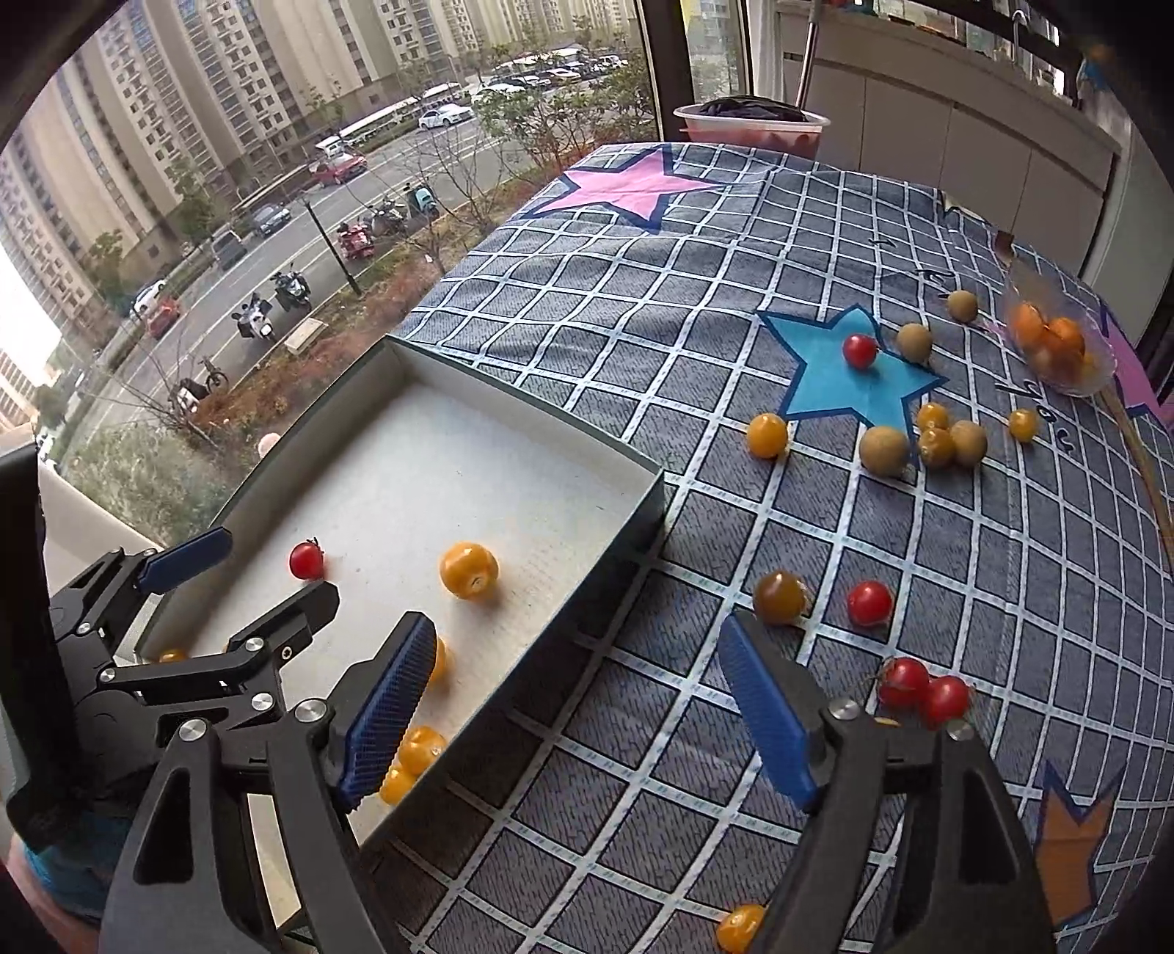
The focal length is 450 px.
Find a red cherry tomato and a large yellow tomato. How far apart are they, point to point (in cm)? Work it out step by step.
Red cherry tomato: at (306, 561), depth ≈ 20.2 cm
Large yellow tomato: at (469, 570), depth ≈ 17.9 cm
Gap across the image ≈ 9.6 cm
Depth gap = 20.2 - 17.9 = 2.3 cm
Distance = √(gap across the image² + depth gap²) = √(9.6² + 2.3²) = 9.9 cm
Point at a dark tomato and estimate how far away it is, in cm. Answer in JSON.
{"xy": [779, 596], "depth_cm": 15.6}
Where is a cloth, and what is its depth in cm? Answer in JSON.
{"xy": [734, 293], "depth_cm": 26.8}
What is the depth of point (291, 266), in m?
1.518
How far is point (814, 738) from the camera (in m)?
0.063
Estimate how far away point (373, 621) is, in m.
0.196
